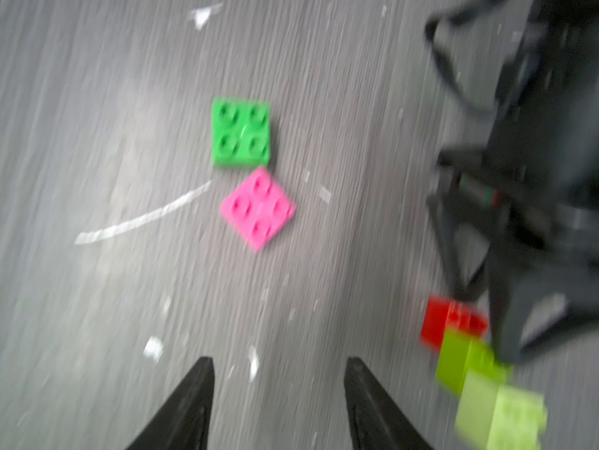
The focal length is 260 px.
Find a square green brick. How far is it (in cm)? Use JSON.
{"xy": [242, 120], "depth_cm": 14.2}
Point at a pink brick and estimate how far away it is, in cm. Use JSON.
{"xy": [257, 209], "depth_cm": 14.4}
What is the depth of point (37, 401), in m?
0.14
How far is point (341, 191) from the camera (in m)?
0.17
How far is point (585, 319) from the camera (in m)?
0.12
